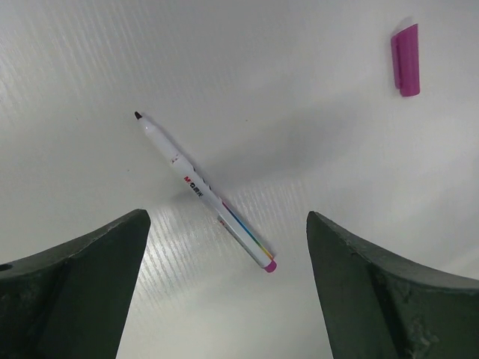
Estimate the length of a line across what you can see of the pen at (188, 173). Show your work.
Actual size ≈ 13.7 cm
Endpoints: (135, 112), (273, 270)
Size in pixels = √((273 - 135)² + (270 - 112)²) = 210 px
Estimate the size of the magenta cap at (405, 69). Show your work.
Actual size ≈ 4.0 cm
Endpoints: (404, 29), (406, 96)
Size in pixels = √((406 - 404)² + (96 - 29)²) = 67 px
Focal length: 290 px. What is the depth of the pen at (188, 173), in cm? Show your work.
Distance from the camera = focal length · actual size / size in pixels = 290 · 13.7 / 210 = 18.9 cm
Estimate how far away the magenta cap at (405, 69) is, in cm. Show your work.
Distance from the camera = focal length · actual size / size in pixels = 290 · 4.0 / 67 = 17.3 cm
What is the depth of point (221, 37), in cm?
16.0
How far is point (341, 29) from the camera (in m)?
0.17
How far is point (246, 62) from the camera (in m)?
0.17
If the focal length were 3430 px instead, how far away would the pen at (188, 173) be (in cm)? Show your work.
Distance from the camera = focal length · actual size / size in pixels = 3430 · 13.7 / 210 = 223.8 cm
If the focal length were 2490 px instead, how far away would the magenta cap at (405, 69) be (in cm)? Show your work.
Distance from the camera = focal length · actual size / size in pixels = 2490 · 4.0 / 67 = 148.7 cm
